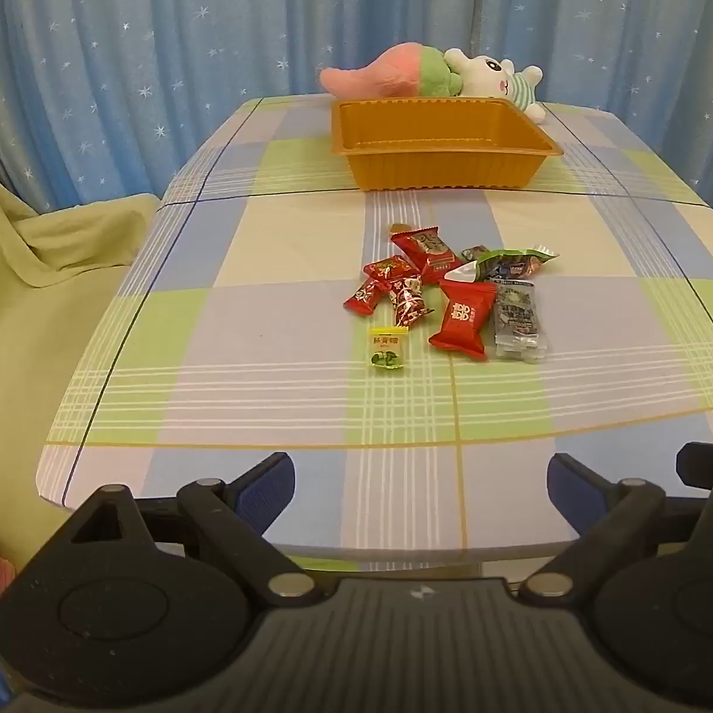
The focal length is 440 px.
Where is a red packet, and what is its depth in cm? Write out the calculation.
Pixel: (469, 298)
Endpoints: (457, 350), (467, 282)
Apparent size = √((467 − 457)² + (350 − 282)²) = 69 px
True size ≈ 5.9 cm
Depth = focal length × true size ÷ apparent size = 440 × 5.9 ÷ 69 = 37.6 cm
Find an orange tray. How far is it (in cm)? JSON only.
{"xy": [490, 155], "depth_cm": 47.5}
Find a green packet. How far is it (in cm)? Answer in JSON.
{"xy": [492, 264], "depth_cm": 38.1}
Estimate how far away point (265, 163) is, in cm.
56.2
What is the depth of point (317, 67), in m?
0.79
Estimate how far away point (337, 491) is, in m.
0.28
